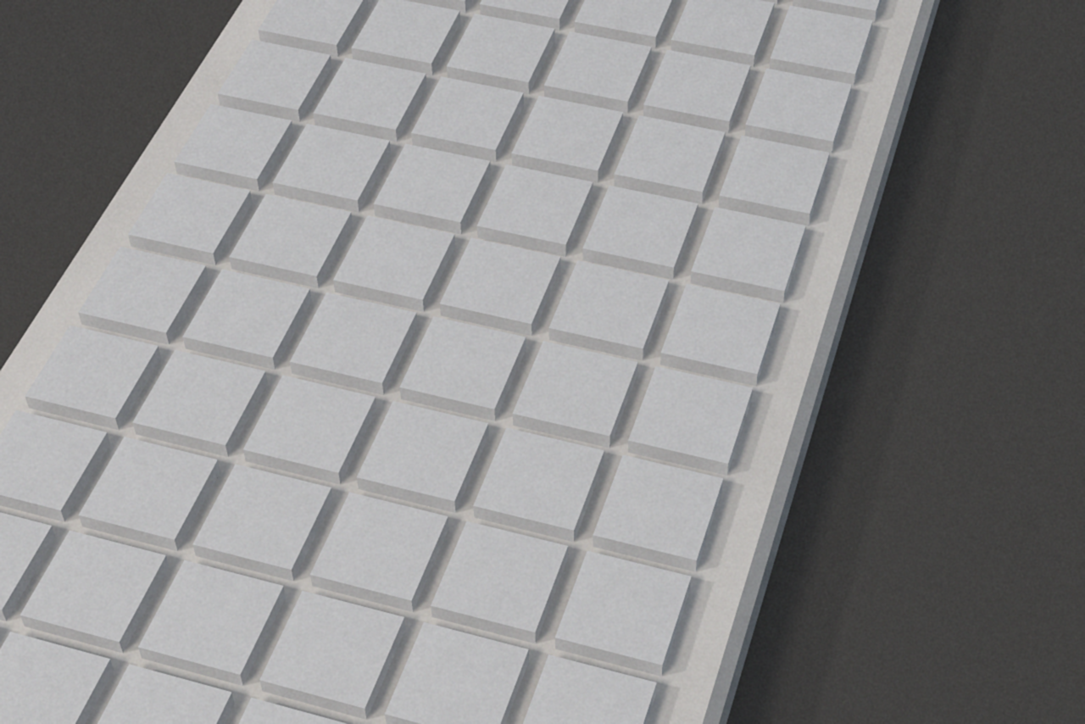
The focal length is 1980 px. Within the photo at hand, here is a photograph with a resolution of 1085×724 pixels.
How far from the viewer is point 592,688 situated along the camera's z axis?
0.280 meters

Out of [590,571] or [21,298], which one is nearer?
[590,571]

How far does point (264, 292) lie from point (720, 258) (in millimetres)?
77

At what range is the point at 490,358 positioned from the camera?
321mm

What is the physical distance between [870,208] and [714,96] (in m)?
0.036

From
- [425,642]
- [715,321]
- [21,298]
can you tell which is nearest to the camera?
[425,642]

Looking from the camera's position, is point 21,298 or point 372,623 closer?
point 372,623

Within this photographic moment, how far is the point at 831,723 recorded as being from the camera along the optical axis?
0.295 metres

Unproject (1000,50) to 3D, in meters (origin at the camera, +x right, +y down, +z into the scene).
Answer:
(0.091, -0.062, 0.394)

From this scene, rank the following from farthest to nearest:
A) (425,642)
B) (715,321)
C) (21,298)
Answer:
(21,298)
(715,321)
(425,642)

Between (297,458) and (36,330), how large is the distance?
0.056 metres

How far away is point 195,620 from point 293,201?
0.087m

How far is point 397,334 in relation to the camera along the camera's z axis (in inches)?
12.79

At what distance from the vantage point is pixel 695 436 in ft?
1.015

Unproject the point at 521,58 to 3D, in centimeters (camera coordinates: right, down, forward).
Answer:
(-0.4, -5.7, 37.0)

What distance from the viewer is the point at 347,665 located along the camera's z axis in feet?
0.929

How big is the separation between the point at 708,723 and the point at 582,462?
0.048m

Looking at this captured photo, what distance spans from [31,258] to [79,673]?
0.104m

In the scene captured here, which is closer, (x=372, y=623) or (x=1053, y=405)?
(x=372, y=623)

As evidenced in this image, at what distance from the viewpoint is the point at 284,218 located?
1.126 ft

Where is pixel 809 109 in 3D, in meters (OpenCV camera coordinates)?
(0.048, -0.046, 0.359)

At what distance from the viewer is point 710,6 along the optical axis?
379 millimetres

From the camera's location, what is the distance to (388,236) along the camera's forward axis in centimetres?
34.0
